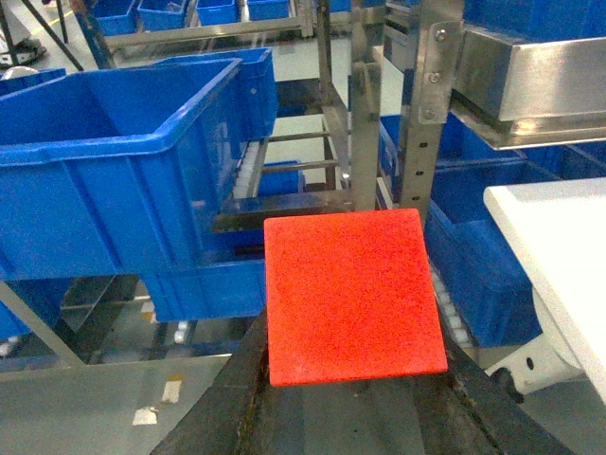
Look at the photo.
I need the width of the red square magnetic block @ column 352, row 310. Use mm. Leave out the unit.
32

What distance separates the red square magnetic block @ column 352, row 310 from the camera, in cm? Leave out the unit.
7.2

